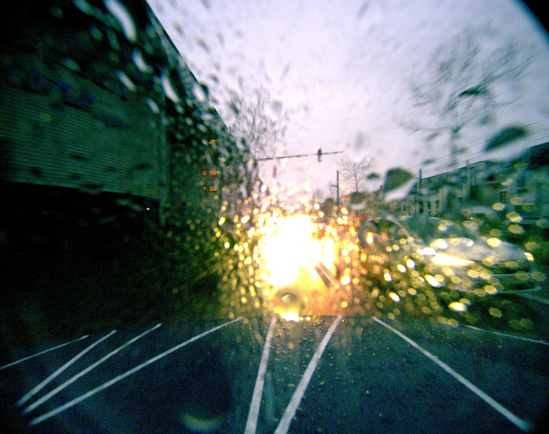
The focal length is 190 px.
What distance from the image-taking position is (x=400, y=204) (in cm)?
6810

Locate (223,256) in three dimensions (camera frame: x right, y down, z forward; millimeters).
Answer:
(-2037, 1459, 7573)

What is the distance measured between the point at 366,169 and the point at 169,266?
22.0 meters

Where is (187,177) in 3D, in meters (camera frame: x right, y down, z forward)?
(-16.08, -7.64, 35.40)

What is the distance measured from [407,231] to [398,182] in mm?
83955

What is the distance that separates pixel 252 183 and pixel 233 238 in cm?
4454

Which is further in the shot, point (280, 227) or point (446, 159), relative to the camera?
point (280, 227)

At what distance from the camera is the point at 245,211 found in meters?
56.2

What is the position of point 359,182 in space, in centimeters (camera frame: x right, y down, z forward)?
(970, -424, 2217)

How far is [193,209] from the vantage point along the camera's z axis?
1392 inches

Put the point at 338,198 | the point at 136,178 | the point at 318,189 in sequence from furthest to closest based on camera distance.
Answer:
the point at 318,189, the point at 338,198, the point at 136,178

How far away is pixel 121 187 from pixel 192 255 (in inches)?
576

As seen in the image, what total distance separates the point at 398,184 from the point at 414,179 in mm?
8902

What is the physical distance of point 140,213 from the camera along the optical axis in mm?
20925

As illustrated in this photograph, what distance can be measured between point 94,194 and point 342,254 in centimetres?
1730

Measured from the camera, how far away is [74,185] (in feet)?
46.0

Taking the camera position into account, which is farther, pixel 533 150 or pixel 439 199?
pixel 439 199

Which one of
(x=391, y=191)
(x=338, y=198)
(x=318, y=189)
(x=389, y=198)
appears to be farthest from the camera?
(x=389, y=198)

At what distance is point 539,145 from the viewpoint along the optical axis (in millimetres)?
6328

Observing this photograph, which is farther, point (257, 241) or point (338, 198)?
point (338, 198)

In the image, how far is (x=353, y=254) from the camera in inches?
273

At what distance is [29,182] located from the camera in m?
12.3

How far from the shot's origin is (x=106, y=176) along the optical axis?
15808mm
